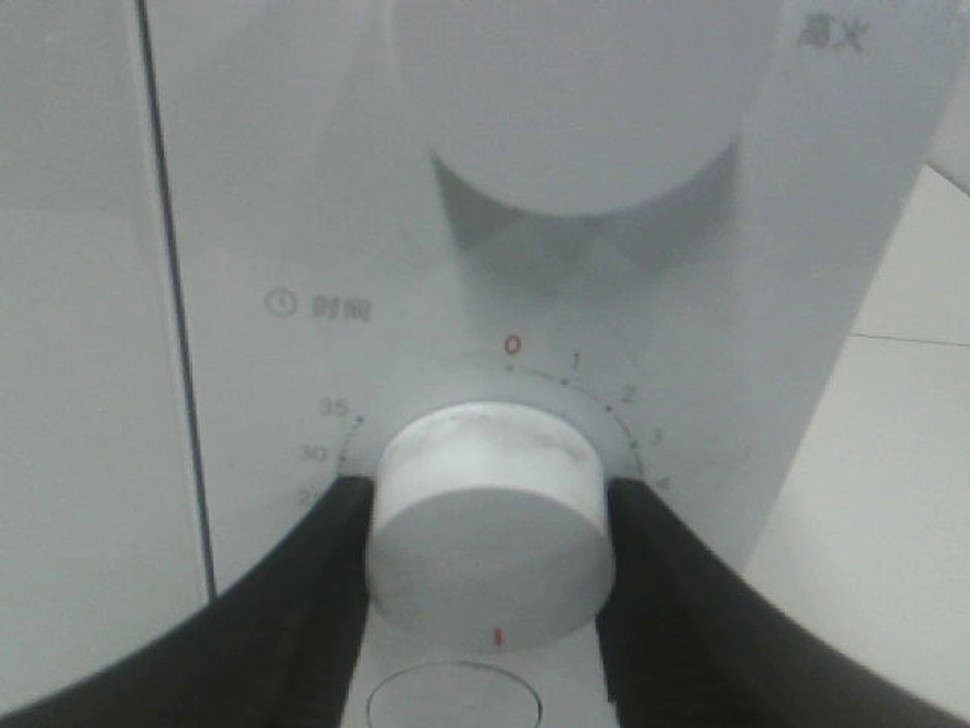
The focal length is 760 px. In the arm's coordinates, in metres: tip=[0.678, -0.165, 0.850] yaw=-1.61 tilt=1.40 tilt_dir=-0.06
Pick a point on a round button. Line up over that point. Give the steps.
Round button: at (455, 707)
Spot straight below the gripper: (487, 533)
Offset right in the picture ≈ 0.002 m
Offset up in the picture ≈ 0.007 m, after correcting for the viewing angle (in raw pixels, the point is below the landing spot)
Picture right, in the arm's axes = (cos(yaw), sin(yaw)) = (cos(-1.61), sin(-1.61)) = (-0.039, -0.999)
Picture up, in the arm's axes = (-sin(yaw), cos(yaw)) = (0.999, -0.039)
Move = offset right × picture right + offset up × picture up = 0.002 × (-0.039, -0.999) + 0.007 × (0.999, -0.039) = (0.007, -0.002) m
Target = tip + move = (0.678, -0.165) + (0.007, -0.002) = (0.685, -0.167) m
Distance to move = √(0.007² + (-0.002)²) = 0.007 m
Already lined up (within 0.02 m)? 0.007 < 0.02, so yes
